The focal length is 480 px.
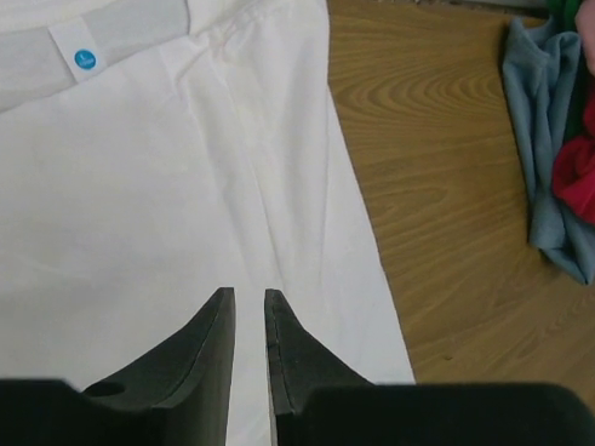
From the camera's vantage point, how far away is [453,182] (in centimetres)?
37.5

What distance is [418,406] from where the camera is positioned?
33mm

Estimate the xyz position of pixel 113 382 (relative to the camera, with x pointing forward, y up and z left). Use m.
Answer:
(0.073, -0.026, 0.030)

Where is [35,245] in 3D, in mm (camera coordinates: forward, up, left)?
(187, -9, 107)

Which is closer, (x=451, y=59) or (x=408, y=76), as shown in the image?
(x=408, y=76)

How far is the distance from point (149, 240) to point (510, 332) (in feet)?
1.13

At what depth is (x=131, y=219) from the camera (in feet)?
0.70

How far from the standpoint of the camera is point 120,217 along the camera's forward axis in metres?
0.21

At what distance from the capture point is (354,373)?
8.1cm

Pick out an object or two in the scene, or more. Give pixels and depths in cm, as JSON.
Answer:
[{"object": "collar label", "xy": [85, 53], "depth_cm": 20.2}]

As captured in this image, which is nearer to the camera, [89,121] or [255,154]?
[89,121]

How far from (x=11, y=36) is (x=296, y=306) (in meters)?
0.19

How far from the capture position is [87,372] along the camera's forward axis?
0.20m

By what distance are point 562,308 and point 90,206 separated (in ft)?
1.56

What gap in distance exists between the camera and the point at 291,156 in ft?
0.88

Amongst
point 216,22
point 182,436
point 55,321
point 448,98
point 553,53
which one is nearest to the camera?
point 182,436

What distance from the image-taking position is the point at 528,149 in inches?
17.15

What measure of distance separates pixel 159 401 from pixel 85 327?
15.7 cm
